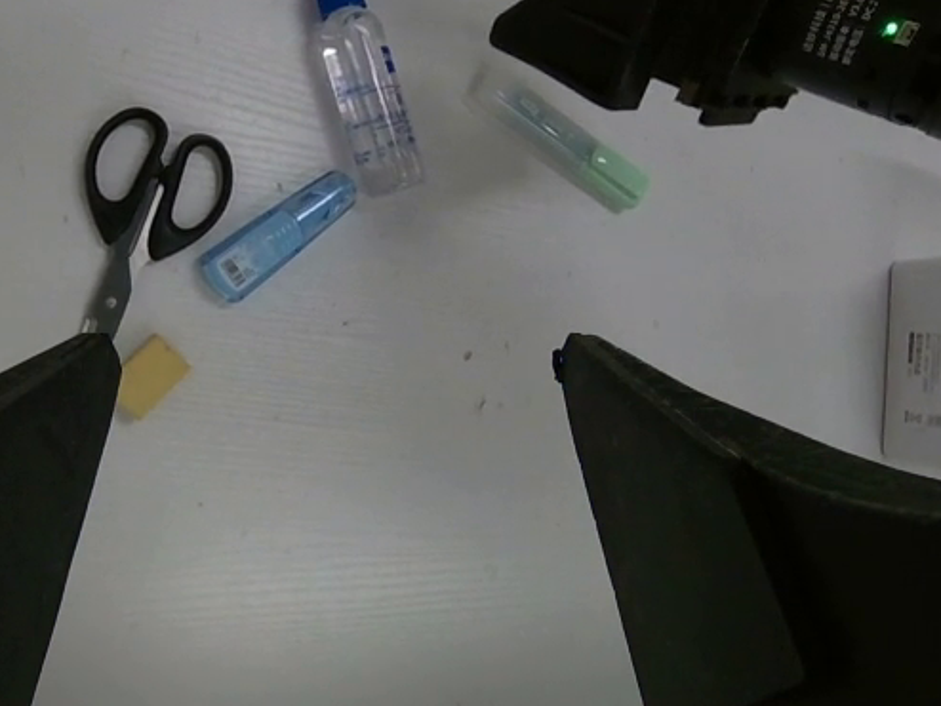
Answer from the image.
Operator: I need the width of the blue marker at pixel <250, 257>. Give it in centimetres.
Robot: approximately 2.3 centimeters
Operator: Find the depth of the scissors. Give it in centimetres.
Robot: approximately 32.5 centimeters
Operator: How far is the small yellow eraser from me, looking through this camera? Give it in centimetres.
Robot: approximately 32.2 centimeters
